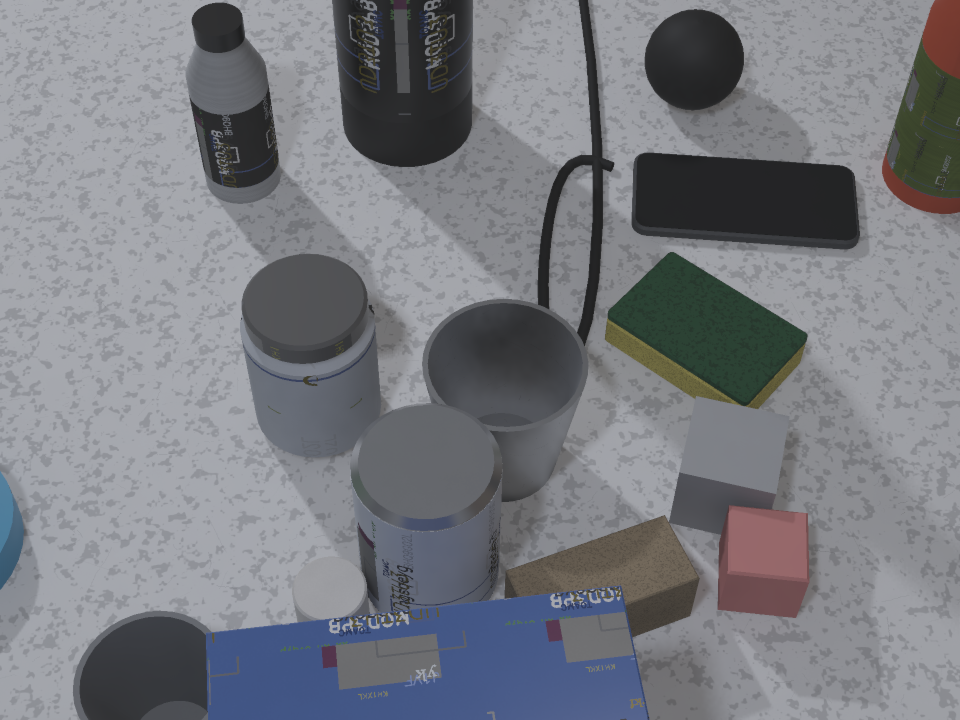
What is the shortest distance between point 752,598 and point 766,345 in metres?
0.162

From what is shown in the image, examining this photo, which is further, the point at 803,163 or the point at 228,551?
the point at 803,163

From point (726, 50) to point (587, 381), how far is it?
255 millimetres

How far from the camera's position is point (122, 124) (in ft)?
3.352

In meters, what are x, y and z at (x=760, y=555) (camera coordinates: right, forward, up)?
(0.145, 0.776, -0.101)

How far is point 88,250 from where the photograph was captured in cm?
95.3

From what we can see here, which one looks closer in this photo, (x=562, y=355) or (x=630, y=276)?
(x=562, y=355)

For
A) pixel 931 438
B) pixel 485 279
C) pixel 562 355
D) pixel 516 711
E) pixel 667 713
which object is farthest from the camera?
pixel 485 279

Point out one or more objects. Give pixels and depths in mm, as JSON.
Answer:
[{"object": "can", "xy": [427, 507], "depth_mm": 712}, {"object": "cube", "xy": [727, 463], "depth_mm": 798}]

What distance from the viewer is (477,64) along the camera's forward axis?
106.1 cm

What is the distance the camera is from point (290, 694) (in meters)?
0.545

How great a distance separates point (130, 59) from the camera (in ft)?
3.482

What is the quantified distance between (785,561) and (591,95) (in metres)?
0.394

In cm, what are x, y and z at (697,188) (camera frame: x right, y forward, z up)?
(14.1, 97.9, 11.1)

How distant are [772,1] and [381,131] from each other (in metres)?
0.327

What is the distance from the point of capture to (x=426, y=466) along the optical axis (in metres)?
0.726

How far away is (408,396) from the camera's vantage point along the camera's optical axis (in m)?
0.886

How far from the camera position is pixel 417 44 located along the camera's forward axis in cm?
91.7
